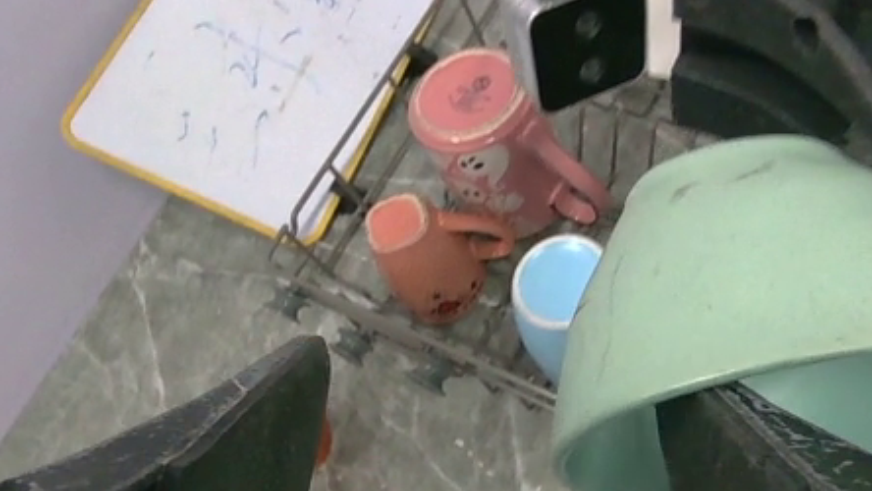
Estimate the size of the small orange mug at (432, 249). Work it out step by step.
True span ~ 9.8 cm
Endpoints: (371, 207), (483, 285)
Span in pixels = sqrt((483 - 371)**2 + (285 - 207)**2) = 136 px
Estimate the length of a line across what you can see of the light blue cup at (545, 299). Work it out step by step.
True span ~ 7.1 cm
Endpoints: (527, 350), (568, 235)
Span in pixels = sqrt((568 - 527)**2 + (350 - 235)**2) = 122 px
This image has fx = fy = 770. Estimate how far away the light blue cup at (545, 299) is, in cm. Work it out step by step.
Distance = focal length * true span / span in pixels = 770 * 7.1 / 122 = 44.8 cm
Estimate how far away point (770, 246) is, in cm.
13.4
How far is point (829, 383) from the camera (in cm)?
17.4
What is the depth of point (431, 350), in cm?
46.5
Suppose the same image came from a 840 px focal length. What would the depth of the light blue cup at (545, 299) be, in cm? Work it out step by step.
Distance = focal length * true span / span in pixels = 840 * 7.1 / 122 = 48.9 cm
